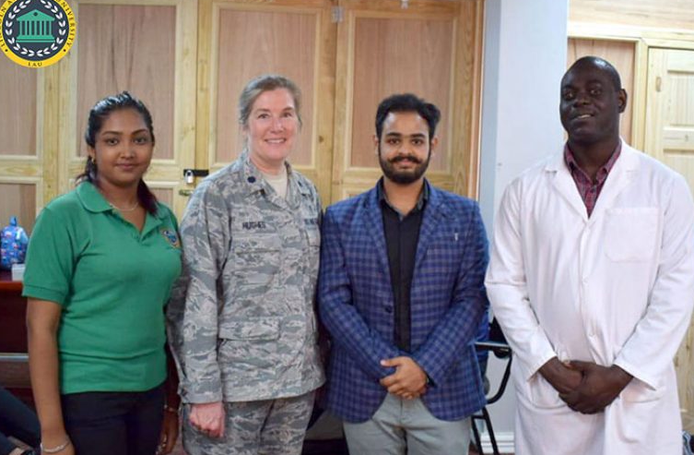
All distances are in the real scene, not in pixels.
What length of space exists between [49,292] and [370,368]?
84 centimetres

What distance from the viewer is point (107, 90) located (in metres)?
4.16

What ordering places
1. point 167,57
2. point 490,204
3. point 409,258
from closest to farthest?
point 409,258 → point 490,204 → point 167,57

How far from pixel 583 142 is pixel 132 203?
3.84 feet

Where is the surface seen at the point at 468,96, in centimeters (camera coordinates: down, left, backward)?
(-79, -73, -419)

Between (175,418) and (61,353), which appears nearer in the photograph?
(61,353)

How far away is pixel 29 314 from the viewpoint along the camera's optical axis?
1.62 metres

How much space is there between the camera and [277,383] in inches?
72.7

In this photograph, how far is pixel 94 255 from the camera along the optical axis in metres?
1.64

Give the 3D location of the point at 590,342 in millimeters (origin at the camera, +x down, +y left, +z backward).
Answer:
(288, -609, -1741)

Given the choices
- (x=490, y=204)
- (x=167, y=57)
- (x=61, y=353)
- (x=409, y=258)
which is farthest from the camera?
(x=167, y=57)

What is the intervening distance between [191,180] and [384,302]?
2559mm

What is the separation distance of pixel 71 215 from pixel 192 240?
1.02 ft

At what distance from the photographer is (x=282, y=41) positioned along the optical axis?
4215mm

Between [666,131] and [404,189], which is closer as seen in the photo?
[404,189]

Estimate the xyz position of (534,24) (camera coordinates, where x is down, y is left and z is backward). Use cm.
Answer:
(-92, -85, -317)

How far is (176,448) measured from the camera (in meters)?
3.33

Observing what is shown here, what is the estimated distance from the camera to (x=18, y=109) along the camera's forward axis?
412 centimetres

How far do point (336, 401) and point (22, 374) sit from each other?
2747mm

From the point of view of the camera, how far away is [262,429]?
6.35ft

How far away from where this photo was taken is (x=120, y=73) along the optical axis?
13.6ft

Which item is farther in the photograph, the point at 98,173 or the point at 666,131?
the point at 666,131

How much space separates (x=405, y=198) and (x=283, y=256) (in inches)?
16.0
